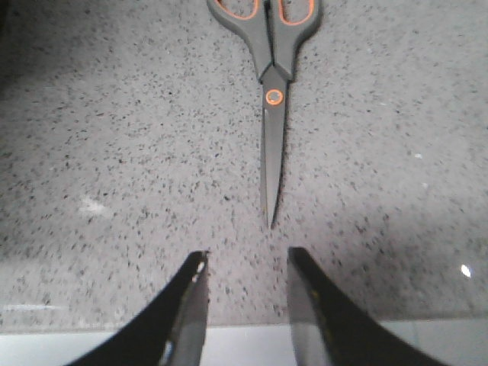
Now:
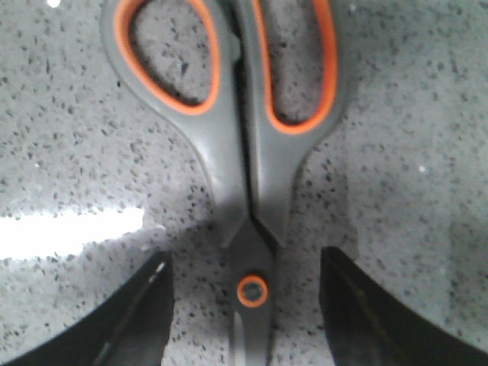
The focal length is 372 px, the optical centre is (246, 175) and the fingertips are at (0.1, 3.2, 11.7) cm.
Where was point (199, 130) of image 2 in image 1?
[247, 27]
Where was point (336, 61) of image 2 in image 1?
out of view
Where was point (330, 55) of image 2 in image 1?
out of view
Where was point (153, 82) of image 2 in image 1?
[226, 8]
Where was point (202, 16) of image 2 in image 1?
out of view
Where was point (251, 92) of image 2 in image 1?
[272, 11]
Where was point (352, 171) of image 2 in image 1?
[329, 51]
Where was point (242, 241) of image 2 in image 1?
[268, 75]
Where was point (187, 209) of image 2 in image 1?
[240, 70]
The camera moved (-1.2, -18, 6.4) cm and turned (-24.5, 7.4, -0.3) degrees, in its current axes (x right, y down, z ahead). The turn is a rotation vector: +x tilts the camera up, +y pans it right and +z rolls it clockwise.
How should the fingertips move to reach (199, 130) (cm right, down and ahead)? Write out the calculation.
In image 1: (247, 27)
Lens distortion: small
Corrected for the turn = (247, 27) rotated by (24.5, -7.4, 0.3) degrees = (191, -216)
Shift in y = -216 - 130 = -346 px
Pixels from centre = -216 - 175 = -391 px
Depth = (focal length · move down - pixels from centre · move ahead) / shift = (372 · (-18) - (-391) · 6.4) / (-346) = (-6696 - (-2502.4)) / (-346) = -4193.6 / (-346) = 12.1 cm
Right of the camera = (x - centre x) · depth / focal length = (199 - 246) · 12.1 / 372 = -1.5 cm
Down from the camera = (y - centre y) · depth / focal length = (130 - 175) · 12.1 / 372 = -1.5 cm
Offset = (right, down, depth) - fingertips = (-1.5, -1.5, 12.1) - (0.1, 3.2, 11.7) = (-1.6, -4.7, 0.4) cm
Between the fingers? no
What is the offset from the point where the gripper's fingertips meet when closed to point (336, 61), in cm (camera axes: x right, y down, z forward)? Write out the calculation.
In image 1: out of view, so can't triangulate
Depth ≈ 12.3 cm
Right of the camera = (x - centre x) · depth / focal length = (336 - 246) · 12.3 / 372 = 3.0 cm
Down from the camera = (y - centre y) · depth / focal length = (61 - 175) · 12.3 / 372 = -3.8 cm
Offset = (right, down, depth) - fingertips = (3.0, -3.8, 12.3) - (0.1, 3.2, 11.7) = (2.9, -7.0, 0.6) cm
Between the fingers? no
